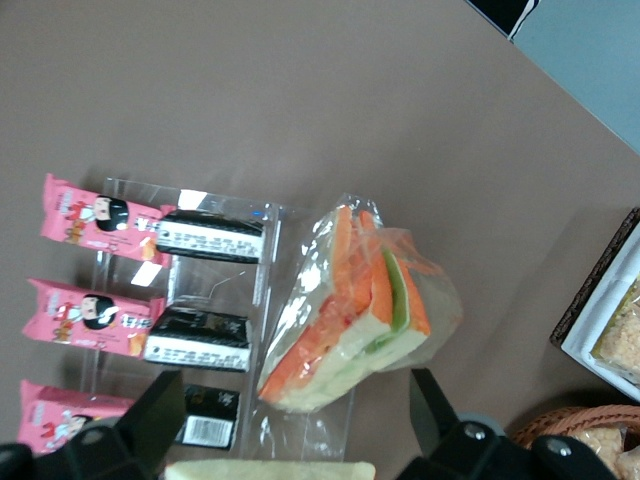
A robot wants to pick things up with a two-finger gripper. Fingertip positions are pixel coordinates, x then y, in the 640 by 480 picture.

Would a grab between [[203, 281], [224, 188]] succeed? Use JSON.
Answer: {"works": true}

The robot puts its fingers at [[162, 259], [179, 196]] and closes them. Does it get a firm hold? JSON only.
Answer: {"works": true}

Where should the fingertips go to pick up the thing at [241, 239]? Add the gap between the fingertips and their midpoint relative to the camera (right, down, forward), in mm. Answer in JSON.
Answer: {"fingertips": [[215, 269], [226, 202]], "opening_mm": 53, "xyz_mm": [-80, -4, 300]}

